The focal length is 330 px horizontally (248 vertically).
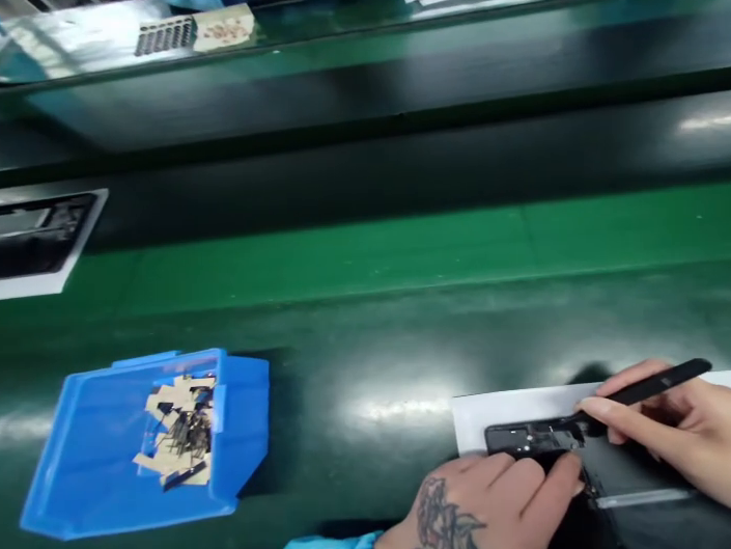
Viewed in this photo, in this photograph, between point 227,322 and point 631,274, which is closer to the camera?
point 631,274

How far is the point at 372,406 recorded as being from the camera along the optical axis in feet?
0.887

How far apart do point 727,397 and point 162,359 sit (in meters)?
0.366

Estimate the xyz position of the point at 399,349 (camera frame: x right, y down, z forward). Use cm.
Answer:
(3.1, 8.6, 28.8)

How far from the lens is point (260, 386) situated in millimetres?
299

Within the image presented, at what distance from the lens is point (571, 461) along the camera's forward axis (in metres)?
0.186

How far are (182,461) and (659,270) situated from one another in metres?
0.447

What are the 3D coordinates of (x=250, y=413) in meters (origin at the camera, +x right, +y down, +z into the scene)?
(-0.083, 0.140, 0.276)

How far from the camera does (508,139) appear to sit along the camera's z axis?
454 mm

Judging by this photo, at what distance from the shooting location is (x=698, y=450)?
0.134 m

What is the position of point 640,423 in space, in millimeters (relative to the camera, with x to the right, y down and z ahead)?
(156, 113, 157)

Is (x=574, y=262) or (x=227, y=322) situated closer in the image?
(x=574, y=262)

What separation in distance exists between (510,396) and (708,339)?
0.170 m

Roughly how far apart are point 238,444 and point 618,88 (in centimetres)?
75.2

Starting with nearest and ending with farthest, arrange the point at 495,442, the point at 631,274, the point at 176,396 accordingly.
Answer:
the point at 495,442, the point at 631,274, the point at 176,396

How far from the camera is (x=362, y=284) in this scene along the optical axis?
33.7 cm

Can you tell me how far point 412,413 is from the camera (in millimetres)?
256

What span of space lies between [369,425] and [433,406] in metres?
0.054

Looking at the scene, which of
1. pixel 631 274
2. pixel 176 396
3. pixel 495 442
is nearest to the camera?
pixel 495 442

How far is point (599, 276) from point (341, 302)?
0.800 feet

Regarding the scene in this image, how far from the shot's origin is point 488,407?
23.7 centimetres

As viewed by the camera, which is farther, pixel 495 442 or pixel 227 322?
pixel 227 322

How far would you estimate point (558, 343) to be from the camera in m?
0.243
